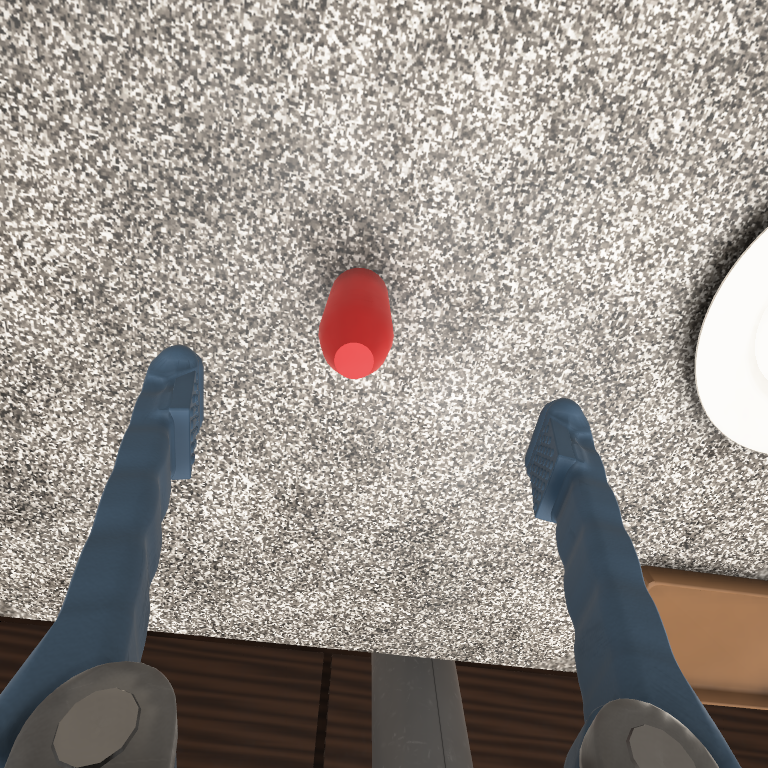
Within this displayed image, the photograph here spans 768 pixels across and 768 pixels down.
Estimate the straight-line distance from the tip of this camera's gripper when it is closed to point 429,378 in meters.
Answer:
0.208

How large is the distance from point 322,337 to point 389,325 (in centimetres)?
3.9

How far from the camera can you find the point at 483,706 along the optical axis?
4.861 feet

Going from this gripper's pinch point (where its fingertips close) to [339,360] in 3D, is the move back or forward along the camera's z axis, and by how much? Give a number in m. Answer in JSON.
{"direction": "forward", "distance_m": 0.055}

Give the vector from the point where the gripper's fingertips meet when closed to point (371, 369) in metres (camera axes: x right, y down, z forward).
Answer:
(-0.002, -0.017, 0.058)

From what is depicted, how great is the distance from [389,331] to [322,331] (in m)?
0.037

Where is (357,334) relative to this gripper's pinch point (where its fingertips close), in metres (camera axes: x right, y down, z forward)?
(-0.009, -0.035, 0.056)

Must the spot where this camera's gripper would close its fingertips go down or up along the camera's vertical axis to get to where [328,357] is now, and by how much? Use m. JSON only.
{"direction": "up", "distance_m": 0.023}

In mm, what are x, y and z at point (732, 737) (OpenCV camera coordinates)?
(1171, 1187, 1543)

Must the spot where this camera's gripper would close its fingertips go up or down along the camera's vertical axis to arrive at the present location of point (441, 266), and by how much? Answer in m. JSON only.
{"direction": "up", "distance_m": 0.097}

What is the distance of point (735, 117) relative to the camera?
1.003 feet

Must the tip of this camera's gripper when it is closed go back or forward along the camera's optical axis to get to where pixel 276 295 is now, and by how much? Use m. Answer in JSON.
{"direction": "forward", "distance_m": 0.171}

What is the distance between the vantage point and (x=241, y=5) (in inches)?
10.77

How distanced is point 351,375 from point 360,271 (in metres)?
0.120

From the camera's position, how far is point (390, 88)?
0.963 feet

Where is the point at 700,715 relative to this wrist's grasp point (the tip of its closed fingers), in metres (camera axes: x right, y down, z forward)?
(0.055, 0.044, -0.102)

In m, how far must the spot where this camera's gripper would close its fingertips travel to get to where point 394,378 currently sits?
0.204

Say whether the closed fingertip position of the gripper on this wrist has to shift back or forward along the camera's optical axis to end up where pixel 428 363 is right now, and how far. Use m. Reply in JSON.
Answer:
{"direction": "forward", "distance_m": 0.198}

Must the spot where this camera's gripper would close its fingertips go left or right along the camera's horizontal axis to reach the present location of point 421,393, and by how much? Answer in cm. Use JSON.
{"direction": "right", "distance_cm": 3.5}

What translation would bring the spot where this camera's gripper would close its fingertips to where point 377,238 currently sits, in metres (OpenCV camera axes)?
(-0.001, -0.115, 0.156)
